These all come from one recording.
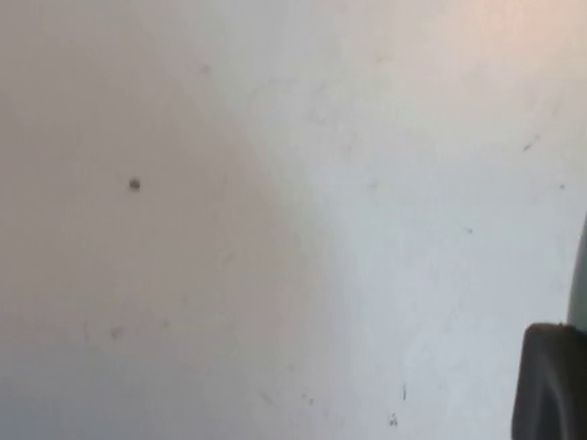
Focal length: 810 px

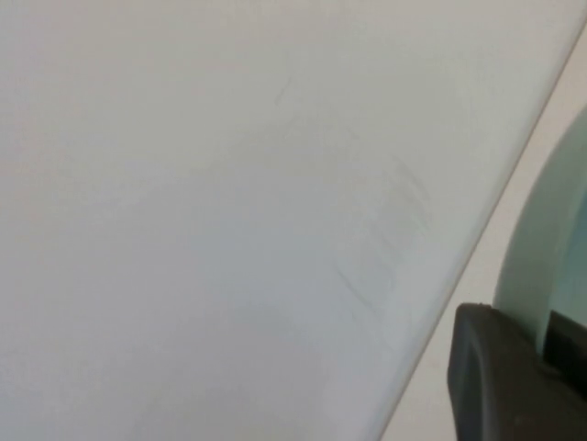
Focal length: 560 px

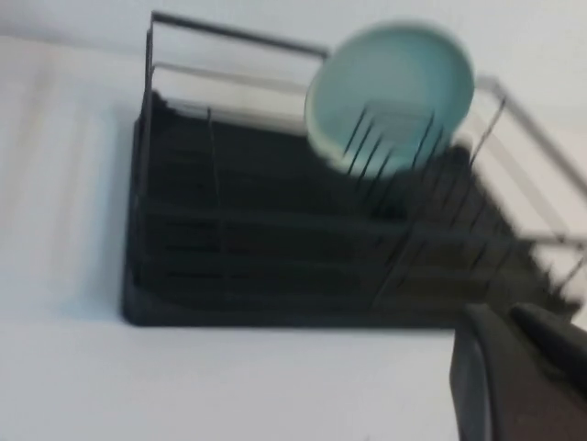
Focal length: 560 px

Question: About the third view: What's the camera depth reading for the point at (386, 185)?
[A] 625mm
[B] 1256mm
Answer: A

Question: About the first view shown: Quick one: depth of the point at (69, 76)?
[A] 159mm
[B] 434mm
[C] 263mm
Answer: C

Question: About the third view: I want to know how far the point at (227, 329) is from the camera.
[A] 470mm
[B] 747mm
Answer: A

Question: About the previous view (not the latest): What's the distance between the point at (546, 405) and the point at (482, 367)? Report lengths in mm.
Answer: 14mm

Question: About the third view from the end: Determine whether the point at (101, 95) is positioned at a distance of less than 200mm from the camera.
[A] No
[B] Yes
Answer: A

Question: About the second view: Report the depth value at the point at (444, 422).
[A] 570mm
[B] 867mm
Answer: A

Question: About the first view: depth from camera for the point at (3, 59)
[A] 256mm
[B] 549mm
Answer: A

